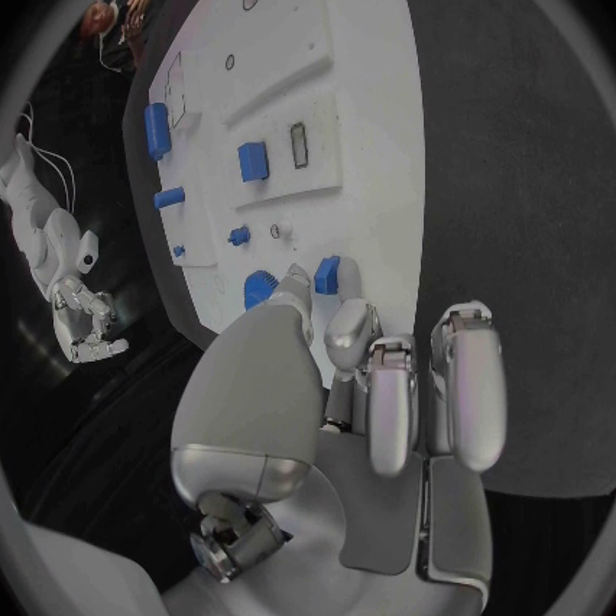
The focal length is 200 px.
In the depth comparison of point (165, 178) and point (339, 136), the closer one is point (339, 136).
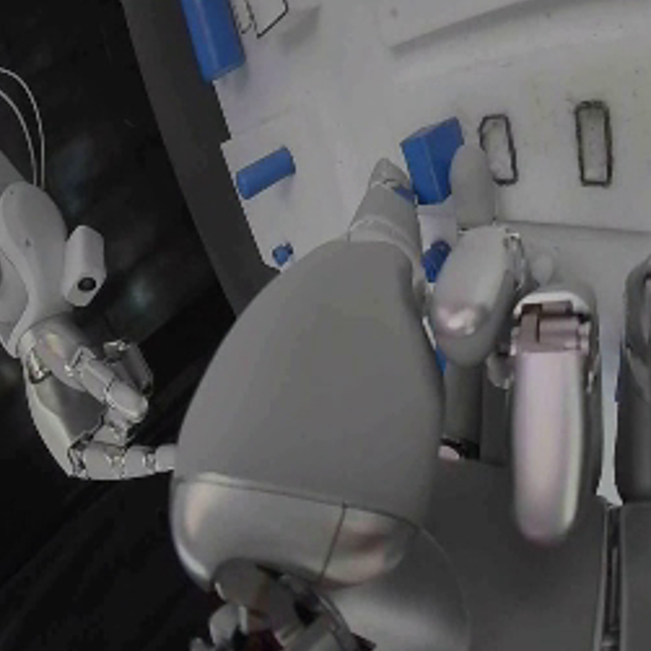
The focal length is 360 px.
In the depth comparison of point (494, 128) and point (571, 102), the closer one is point (571, 102).
